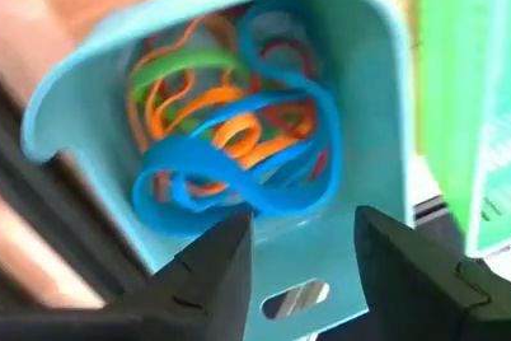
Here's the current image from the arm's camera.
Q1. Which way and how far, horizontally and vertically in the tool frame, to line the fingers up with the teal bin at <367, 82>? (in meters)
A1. 0.024m right, 0.029m up

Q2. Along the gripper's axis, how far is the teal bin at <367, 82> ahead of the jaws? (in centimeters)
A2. 4.4cm

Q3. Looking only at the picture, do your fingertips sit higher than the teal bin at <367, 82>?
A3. no

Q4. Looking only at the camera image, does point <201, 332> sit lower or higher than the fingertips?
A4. lower

